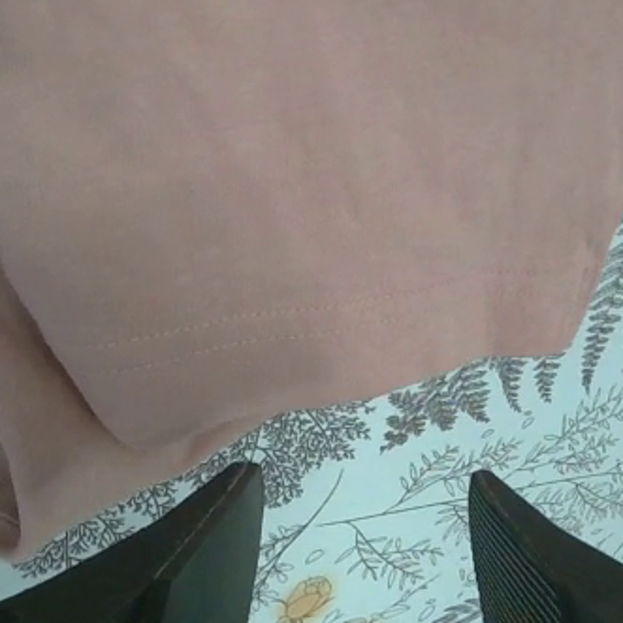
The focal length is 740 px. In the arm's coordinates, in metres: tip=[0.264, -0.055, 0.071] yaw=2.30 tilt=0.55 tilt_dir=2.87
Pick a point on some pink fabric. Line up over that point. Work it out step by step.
Pink fabric: at (127, 198)
Spot straight below the gripper: (292, 395)
Error right in the image ≈ -0.029 m
Error up in the image ≈ 0.051 m
Image right, in the arm's axes = (cos(yaw), sin(yaw)) = (cos(2.30), sin(2.30)) = (-0.666, 0.746)
Image up, in the arm's axes = (-sin(yaw), cos(yaw)) = (-0.746, -0.666)
Move = error right × image right + error up × image up = -0.029 × (-0.666, 0.746) + 0.051 × (-0.746, -0.666) = (-0.019, -0.056) m
New position = tip + move = (0.264, -0.055) + (-0.019, -0.056) = (0.245, -0.111) m
Length of the move = √((-0.019)² + (-0.056)²) = 0.059 m
Lined up to begin with (within 0.02 m)? 0.059 ≥ 0.02, so no
